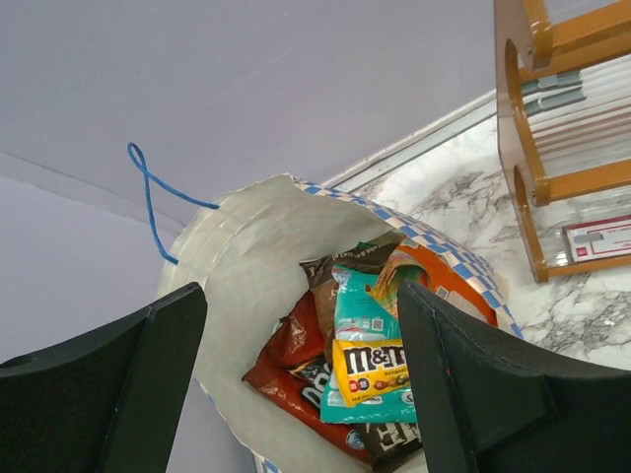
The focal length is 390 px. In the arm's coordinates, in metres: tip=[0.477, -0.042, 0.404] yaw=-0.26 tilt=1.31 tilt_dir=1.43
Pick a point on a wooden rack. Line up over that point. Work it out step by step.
Wooden rack: pixel (595, 38)
Spot straight below the gripper: (440, 369)
Gap right in the picture ≈ 0.152 m
Gap up in the picture ≈ 0.158 m
Picture right, in the arm's axes = (cos(yaw), sin(yaw)) = (cos(-0.26), sin(-0.26)) = (0.966, -0.257)
Picture up, in the arm's axes = (-sin(yaw), cos(yaw)) = (0.257, 0.966)
Move = gap right * picture right + gap up * picture up = 0.152 * (0.966, -0.257) + 0.158 * (0.257, 0.966) = (0.187, 0.114) m
Goal = tip + move = (0.477, -0.042) + (0.187, 0.114) = (0.664, 0.072) m
Distance to move = sqrt(0.187^2 + 0.114^2) = 0.219 m
Lined up to begin with (within 0.02 m)? 0.219 >= 0.02, so no
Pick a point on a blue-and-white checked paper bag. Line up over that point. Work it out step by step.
Blue-and-white checked paper bag: pixel (244, 248)
Spot straight below the gripper: (440, 369)
Gap right in the picture ≈ -0.170 m
Gap up in the picture ≈ 0.122 m
Picture right, in the arm's axes = (cos(yaw), sin(yaw)) = (cos(-0.26), sin(-0.26)) = (0.966, -0.257)
Picture up, in the arm's axes = (-sin(yaw), cos(yaw)) = (0.257, 0.966)
Move = gap right * picture right + gap up * picture up = -0.170 * (0.966, -0.257) + 0.122 * (0.257, 0.966) = (-0.133, 0.162) m
Goal = tip + move = (0.477, -0.042) + (-0.133, 0.162) = (0.344, 0.120) m
Distance to move = sqrt((-0.133)^2 + 0.162^2) = 0.210 m
Lined up to begin with (within 0.02 m)? 0.210 >= 0.02, so no
